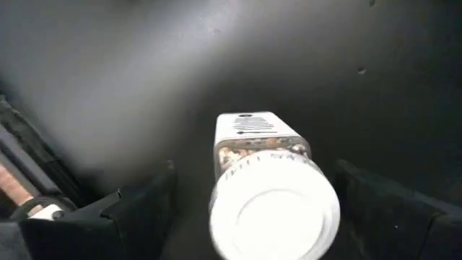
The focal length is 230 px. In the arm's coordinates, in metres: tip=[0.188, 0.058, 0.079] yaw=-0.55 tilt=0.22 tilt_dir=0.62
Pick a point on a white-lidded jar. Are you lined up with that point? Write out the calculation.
White-lidded jar: at (274, 206)
Spot straight below the gripper: (254, 173)
Gap right in the image ≈ 0.001 m
Gap up in the image ≈ -0.001 m
Image right, in the arm's axes = (cos(yaw), sin(yaw)) = (cos(-0.55), sin(-0.55)) = (0.853, -0.523)
Image up, in the arm's axes = (-sin(yaw), cos(yaw)) = (0.523, 0.853)
Move = gap right × image right + gap up × image up = 0.001 × (0.853, -0.523) + (-0.001) × (0.523, 0.853) = (0.000, -0.001) m
New position = tip + move = (0.188, 0.058) + (0.000, -0.001) = (0.188, 0.057) m
Length of the move = √(0.000² + (-0.001)²) = 0.001 m
Lined up (within 0.02 m)? 0.001 < 0.02, so yes
